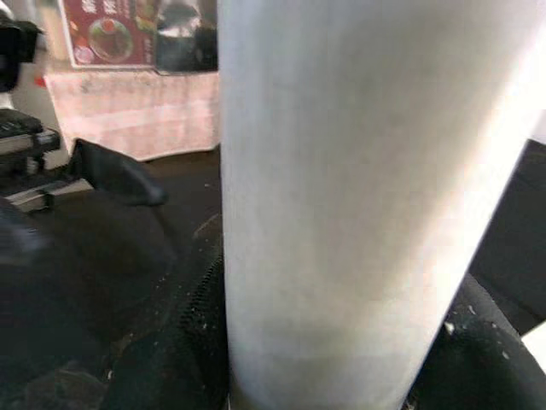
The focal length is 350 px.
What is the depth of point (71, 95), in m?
0.639
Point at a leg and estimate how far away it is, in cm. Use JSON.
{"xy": [340, 196], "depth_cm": 4.7}
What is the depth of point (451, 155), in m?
0.044
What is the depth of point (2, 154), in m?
0.180
